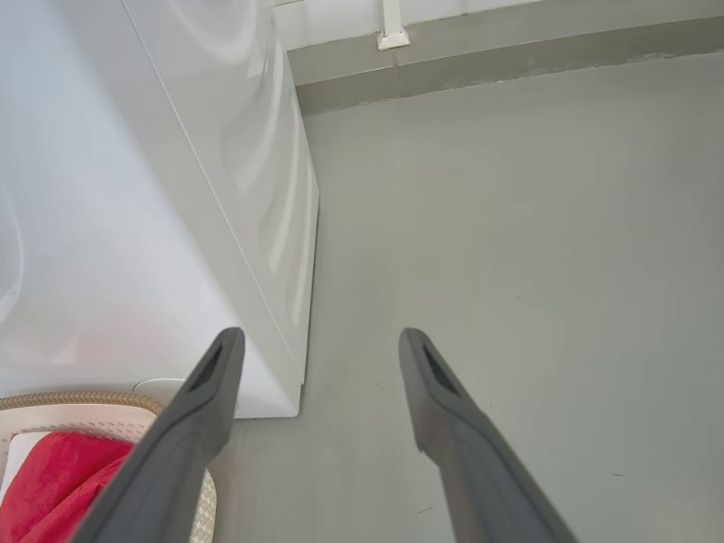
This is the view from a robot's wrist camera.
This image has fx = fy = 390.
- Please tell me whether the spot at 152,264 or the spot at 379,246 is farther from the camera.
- the spot at 379,246
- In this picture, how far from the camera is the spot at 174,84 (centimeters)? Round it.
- 21 cm
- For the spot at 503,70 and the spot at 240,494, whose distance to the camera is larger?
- the spot at 503,70
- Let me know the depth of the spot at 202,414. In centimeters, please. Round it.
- 7 cm
